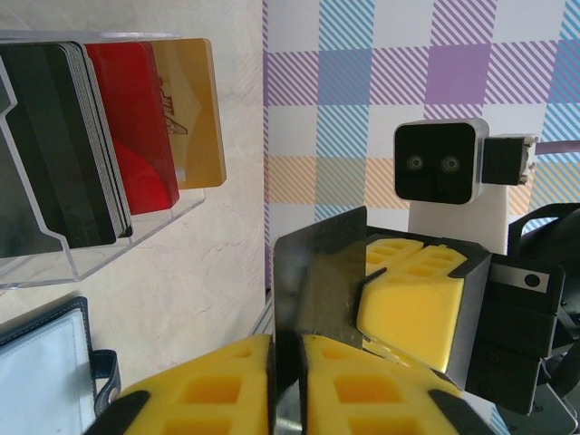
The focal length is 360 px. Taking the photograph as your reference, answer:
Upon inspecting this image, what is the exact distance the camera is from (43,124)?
142mm

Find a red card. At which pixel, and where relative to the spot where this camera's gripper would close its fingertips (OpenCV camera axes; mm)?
[136, 127], offset (-75, -81, 85)

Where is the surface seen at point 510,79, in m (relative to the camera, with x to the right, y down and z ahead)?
(0.343, -0.212, 0.534)

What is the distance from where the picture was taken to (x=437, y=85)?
0.562 meters

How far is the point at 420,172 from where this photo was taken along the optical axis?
0.189 metres

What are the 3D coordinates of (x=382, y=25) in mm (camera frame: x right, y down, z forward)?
(156, -306, 561)

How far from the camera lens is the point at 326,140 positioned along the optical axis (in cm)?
62.6

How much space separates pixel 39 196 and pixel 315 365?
143 millimetres

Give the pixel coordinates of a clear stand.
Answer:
(36, 263)

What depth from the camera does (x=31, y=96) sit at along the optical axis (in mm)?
137

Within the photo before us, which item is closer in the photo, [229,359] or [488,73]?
[229,359]

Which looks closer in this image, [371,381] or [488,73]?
[371,381]

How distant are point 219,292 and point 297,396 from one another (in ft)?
1.190

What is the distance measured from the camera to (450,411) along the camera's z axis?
0.182ft

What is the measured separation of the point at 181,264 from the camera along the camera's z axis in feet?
1.133

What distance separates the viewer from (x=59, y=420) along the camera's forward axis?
0.203 metres

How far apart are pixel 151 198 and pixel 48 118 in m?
0.065

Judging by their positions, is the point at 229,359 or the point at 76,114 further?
the point at 76,114

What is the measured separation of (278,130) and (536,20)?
1.367ft

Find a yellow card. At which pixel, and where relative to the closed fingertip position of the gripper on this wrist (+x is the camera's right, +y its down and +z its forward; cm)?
(186, 109), offset (-5.8, -9.8, 11.2)
